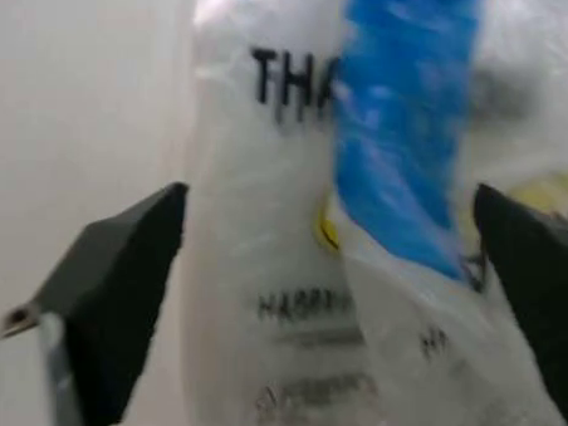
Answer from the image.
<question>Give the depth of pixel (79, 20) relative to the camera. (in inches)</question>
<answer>11.2 in.</answer>
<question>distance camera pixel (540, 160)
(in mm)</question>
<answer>342 mm.</answer>
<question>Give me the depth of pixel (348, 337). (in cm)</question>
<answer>36.2 cm.</answer>
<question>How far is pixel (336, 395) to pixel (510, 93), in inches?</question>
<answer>9.7 in.</answer>
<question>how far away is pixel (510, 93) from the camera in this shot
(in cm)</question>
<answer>33.0 cm.</answer>
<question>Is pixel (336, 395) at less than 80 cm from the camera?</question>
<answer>Yes.</answer>
